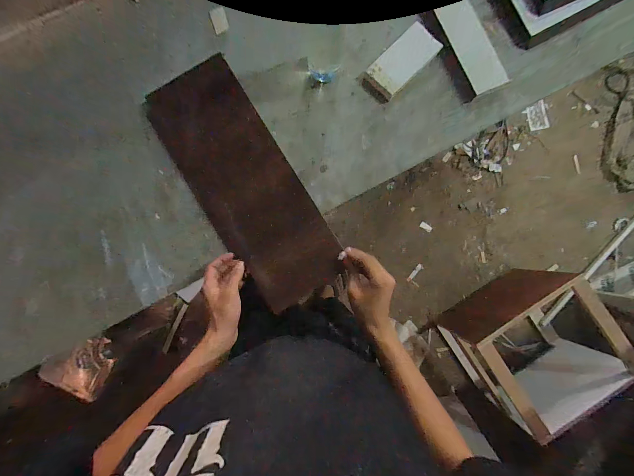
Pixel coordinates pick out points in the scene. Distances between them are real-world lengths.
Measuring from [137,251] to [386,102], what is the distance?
54.5cm

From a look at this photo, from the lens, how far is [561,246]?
4.111 feet

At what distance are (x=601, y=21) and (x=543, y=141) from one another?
0.892 meters

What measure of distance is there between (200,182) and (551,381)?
1.709 m

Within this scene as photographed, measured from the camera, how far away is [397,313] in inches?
51.21

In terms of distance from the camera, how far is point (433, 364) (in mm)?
1322

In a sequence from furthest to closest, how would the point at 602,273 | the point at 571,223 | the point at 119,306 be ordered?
the point at 571,223
the point at 602,273
the point at 119,306

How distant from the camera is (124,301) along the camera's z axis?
50.7 cm

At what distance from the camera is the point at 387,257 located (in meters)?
1.298

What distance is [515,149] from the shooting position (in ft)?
4.123

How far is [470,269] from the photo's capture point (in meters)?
1.329

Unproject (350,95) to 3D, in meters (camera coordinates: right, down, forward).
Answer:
(0.063, -0.272, 0.524)

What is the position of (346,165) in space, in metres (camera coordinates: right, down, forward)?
(0.056, -0.137, 0.516)

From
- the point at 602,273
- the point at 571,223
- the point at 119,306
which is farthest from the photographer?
the point at 571,223

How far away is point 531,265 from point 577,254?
7.62 inches

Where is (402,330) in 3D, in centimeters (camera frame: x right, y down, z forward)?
(40.6, 44.2, 130.4)

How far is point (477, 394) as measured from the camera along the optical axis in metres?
1.177

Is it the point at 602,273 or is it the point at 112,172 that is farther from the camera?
the point at 602,273

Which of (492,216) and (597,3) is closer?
(597,3)

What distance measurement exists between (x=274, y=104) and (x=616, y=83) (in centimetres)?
155.1

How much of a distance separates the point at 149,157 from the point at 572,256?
1651 mm

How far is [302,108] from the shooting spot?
524 mm

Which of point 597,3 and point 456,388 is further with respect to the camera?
point 456,388
